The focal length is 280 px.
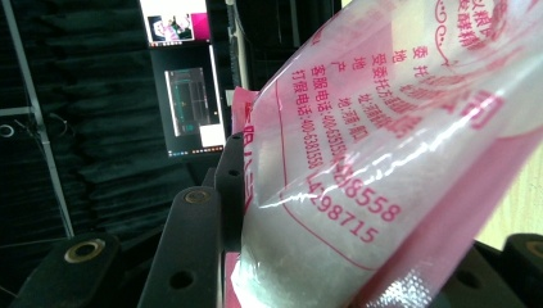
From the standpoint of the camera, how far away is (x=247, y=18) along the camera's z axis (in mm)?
1133

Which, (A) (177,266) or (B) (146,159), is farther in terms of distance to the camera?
(B) (146,159)

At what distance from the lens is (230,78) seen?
179.4 centimetres

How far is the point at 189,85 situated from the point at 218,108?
0.782ft

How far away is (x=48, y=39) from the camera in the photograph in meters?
1.961

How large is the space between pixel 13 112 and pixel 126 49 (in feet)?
3.209

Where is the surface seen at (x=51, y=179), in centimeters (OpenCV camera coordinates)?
(-171.7, 19.6, 214.3)

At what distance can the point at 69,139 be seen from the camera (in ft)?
6.876

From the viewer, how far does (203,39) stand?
1797mm

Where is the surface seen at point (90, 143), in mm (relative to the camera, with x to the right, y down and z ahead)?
(-1388, -84, 2107)

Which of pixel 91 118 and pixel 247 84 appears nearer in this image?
pixel 247 84

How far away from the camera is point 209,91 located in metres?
1.797

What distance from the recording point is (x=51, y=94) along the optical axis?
6.676 ft

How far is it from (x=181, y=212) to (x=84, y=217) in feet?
8.648

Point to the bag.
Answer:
(384, 167)

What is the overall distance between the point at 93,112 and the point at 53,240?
1.121m

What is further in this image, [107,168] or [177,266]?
[107,168]

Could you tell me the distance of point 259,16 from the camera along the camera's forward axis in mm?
1145
